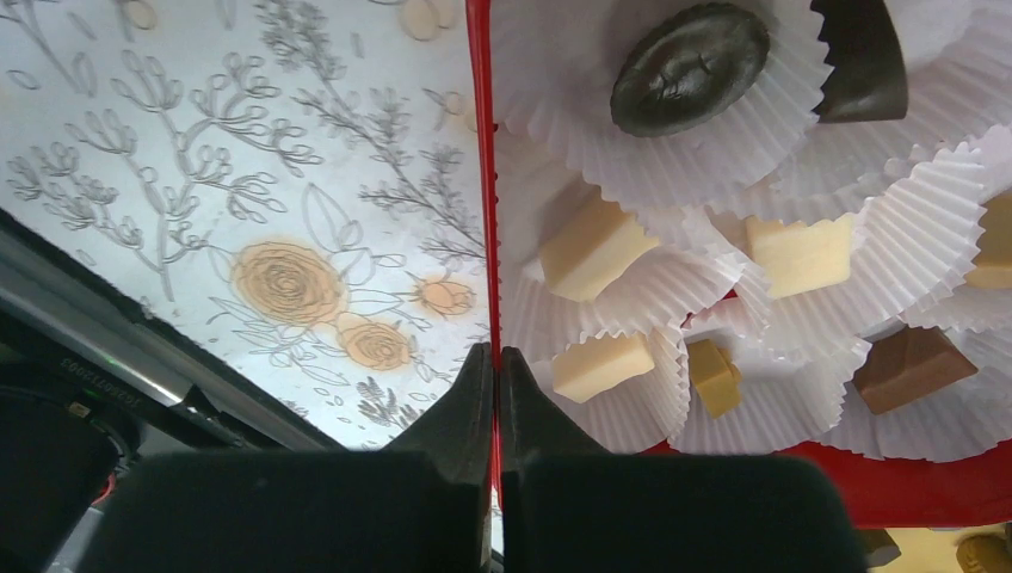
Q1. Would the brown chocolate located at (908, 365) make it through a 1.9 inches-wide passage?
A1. yes

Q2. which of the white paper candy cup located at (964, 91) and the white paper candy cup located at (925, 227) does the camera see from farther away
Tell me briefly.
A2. That would be the white paper candy cup located at (925, 227).

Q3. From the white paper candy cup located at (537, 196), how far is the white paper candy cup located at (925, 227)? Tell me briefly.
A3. Close to 4.2 inches.

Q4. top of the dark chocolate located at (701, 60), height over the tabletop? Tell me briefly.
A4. Its top is 0.9 inches up.

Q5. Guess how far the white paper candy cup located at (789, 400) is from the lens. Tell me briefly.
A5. The white paper candy cup located at (789, 400) sits about 7.9 inches away.

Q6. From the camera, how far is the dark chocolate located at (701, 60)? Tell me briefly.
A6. 4.4 inches from the camera.

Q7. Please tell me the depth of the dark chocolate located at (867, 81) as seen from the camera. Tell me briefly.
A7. Roughly 4.3 inches from the viewpoint.

